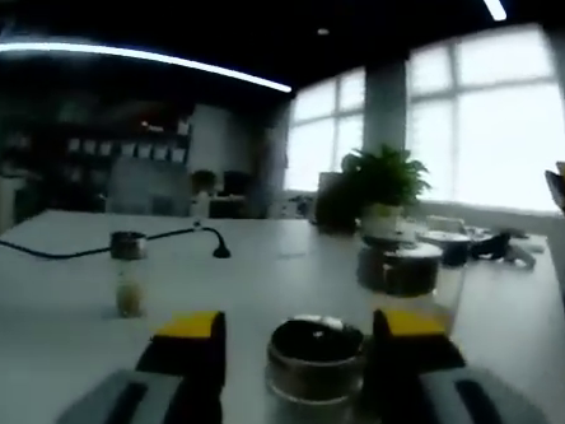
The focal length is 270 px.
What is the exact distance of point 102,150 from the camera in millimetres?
4200

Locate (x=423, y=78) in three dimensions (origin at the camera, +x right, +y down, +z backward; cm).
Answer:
(159.6, -152.3, -245.7)

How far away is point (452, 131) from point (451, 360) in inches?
111.93

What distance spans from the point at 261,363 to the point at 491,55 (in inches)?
119.49

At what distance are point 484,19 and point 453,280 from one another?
3.187m

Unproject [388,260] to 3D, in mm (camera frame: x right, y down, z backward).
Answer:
(61, 29, -143)

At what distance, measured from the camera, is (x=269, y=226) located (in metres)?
1.118

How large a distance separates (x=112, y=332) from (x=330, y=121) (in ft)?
13.486

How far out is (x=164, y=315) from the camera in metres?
0.271

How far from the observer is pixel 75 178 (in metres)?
3.887

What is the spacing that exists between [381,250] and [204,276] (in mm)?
344

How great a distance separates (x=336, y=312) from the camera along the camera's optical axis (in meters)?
0.328

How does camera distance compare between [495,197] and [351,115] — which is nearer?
[495,197]

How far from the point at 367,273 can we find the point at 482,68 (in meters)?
2.914

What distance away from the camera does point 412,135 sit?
2.649 m

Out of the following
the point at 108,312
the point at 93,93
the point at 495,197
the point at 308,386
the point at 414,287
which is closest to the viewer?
the point at 308,386

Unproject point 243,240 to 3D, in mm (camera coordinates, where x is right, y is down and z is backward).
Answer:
(-114, 82, -773)

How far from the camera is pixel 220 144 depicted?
18.340 feet

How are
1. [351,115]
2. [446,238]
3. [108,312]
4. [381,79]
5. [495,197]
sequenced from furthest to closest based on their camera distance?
[351,115] → [381,79] → [495,197] → [108,312] → [446,238]

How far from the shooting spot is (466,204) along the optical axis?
2.091 metres

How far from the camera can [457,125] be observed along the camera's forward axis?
7.045 ft

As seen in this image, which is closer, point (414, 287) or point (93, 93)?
point (414, 287)

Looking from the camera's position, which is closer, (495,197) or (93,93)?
(495,197)
